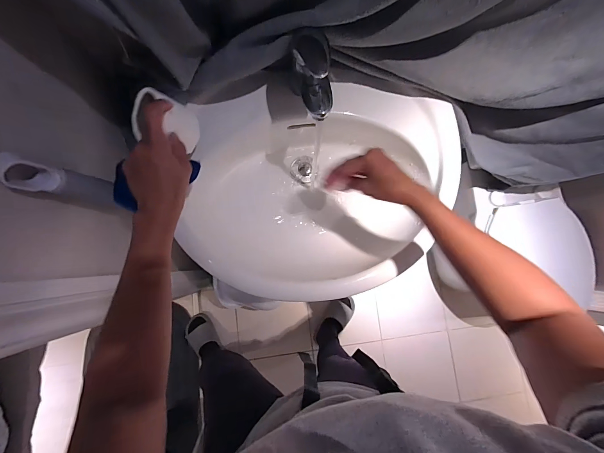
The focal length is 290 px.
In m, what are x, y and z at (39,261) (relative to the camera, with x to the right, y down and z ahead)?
(-0.330, 0.044, 0.365)

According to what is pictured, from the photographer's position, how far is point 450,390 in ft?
4.275

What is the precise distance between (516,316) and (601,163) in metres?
0.636

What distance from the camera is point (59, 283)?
0.391 m

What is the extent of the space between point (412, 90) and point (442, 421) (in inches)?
19.88

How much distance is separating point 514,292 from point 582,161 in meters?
0.626

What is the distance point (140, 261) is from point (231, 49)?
1.068ft

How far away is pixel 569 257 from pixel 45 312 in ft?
4.473

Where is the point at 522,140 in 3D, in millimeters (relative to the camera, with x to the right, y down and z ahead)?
(543, -212, 714)

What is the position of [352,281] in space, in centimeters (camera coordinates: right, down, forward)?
(9.1, 10.0, 52.4)

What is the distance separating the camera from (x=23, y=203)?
1.124 feet

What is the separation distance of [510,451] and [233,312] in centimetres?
119.0

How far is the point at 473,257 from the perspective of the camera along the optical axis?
1.174ft

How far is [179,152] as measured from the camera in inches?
14.58

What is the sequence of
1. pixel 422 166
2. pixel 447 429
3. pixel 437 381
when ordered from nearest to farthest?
pixel 447 429 < pixel 422 166 < pixel 437 381

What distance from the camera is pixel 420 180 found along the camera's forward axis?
1.903 ft

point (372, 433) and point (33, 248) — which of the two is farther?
point (33, 248)

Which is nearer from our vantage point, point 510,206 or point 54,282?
point 54,282

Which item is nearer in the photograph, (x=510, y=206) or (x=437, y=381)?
(x=510, y=206)

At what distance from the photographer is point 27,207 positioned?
34.7 cm

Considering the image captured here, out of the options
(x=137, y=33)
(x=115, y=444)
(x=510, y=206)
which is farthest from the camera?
(x=510, y=206)

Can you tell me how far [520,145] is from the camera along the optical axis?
731 millimetres

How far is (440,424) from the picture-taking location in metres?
0.211
